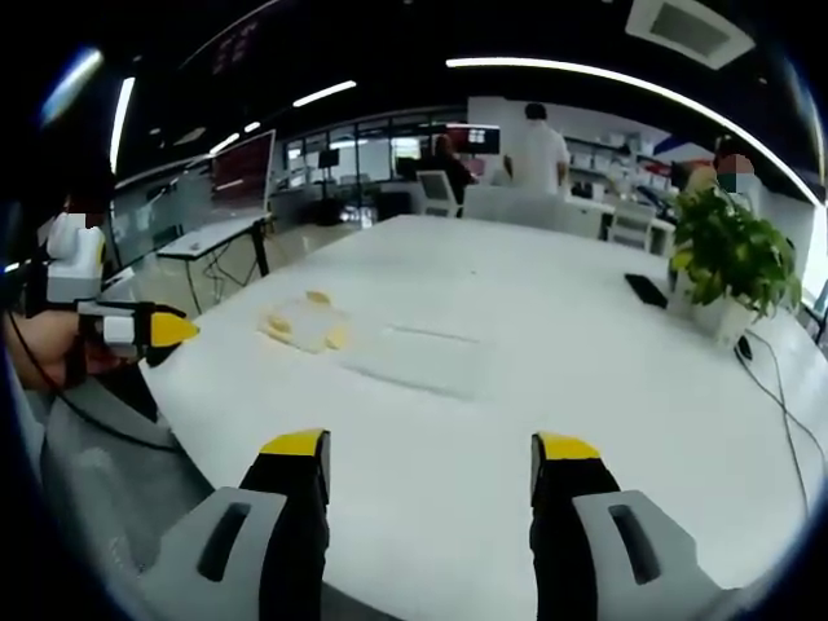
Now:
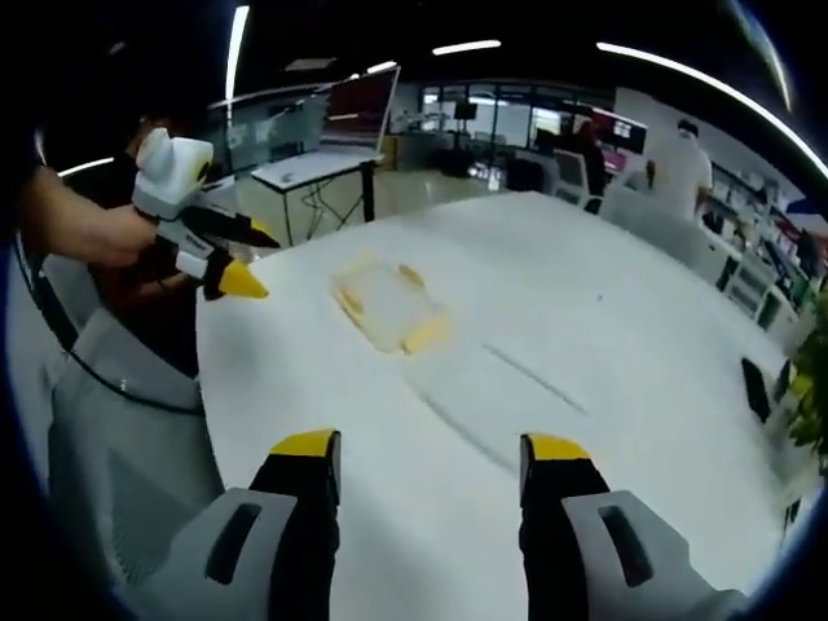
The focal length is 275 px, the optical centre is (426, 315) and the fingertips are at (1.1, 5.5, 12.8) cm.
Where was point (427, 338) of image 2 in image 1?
[347, 335]
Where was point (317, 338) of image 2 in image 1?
[258, 360]
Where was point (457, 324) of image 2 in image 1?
[367, 320]
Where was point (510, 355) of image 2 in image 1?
[417, 328]
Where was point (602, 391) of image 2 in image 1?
[503, 331]
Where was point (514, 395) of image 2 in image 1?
[432, 351]
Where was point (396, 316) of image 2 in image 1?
[317, 327]
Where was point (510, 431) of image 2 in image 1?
[439, 374]
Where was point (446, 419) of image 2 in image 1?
[384, 379]
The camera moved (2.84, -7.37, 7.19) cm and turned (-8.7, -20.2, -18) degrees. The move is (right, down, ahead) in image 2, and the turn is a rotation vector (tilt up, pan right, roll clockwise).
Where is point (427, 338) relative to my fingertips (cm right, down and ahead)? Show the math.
Match in image 1: (347, 335)
Lens distortion: small
Corrected for the turn = (347, 335) rotated by (8.7, 20.2, 18) degrees = (449, 284)
Disparity in y = 284 − 338 = -54 px
Pixels from centre = 284 − 315 = -31 px
Depth = (focal length × move down − pixels from centre × move ahead) / disparity = (275 × (-7.37) − (-31) × 7.19) / (-54) = (-2026.75 − (-222.89)) / (-54) = -1803.86 / (-54) = 33.4 cm
Right of the camera = (x − centre x) × depth / focal length = (427 − 426) × 33.4 / 275 = 0.1 cm
Down from the camera = (y − centre y) × depth / focal length = (338 − 315) × 33.4 / 275 = 2.8 cm
From the fingertips = (right, down, depth) − fingertips = (0.1, 2.8, 33.4) − (1.1, 5.5, 12.8) = (-1.0, -2.7, 20.6) cm
Between the fingers? no
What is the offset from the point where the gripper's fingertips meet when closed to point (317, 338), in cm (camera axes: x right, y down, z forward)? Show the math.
Match in image 1: (258, 360)
Lens distortion: too large to triangulate
Depth ≈ 32.3 cm
Right of the camera ≈ -13.5 cm
Down from the camera ≈ 2.9 cm
From the fingertips = (right, down, depth) − fingertips = (-13.5, 2.9, 32.3) − (1.1, 5.5, 12.8) = (-14.6, -2.6, 19.5) cm
Between the fingers? no
